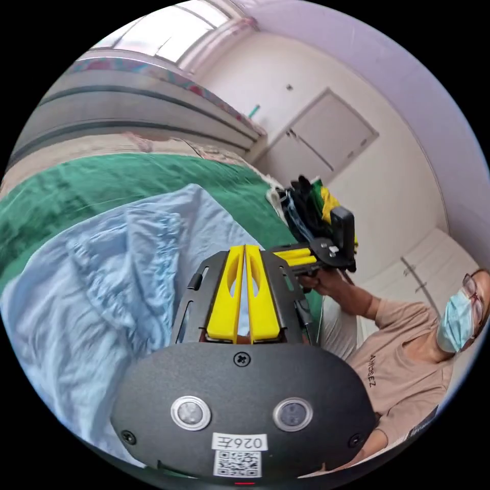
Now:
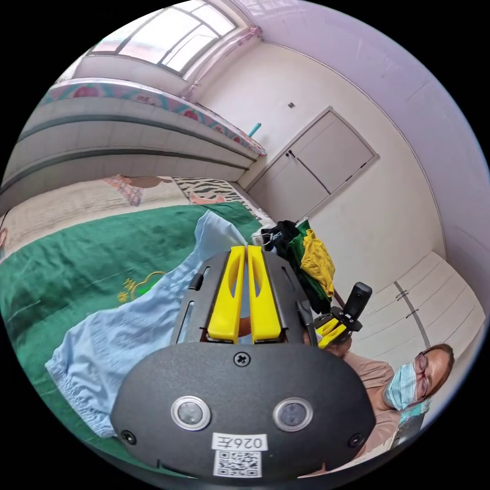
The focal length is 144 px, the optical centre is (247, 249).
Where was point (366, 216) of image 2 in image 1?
[368, 193]
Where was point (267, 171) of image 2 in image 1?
[269, 151]
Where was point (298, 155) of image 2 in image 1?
[299, 134]
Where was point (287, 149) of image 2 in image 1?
[288, 128]
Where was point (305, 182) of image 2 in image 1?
[307, 160]
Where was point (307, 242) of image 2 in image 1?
[325, 194]
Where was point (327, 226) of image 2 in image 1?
hidden
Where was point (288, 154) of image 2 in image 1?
[288, 133]
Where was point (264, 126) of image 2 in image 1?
[263, 108]
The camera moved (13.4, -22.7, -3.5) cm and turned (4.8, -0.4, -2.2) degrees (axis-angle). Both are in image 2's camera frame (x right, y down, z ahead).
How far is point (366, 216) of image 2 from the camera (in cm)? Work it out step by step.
In image 1: (368, 193)
Lens distortion: too large to triangulate
Estimated depth ≈ 264.4 cm
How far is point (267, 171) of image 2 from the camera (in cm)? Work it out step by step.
In image 1: (269, 151)
Lens distortion: too large to triangulate
Estimated depth ≈ 314.8 cm
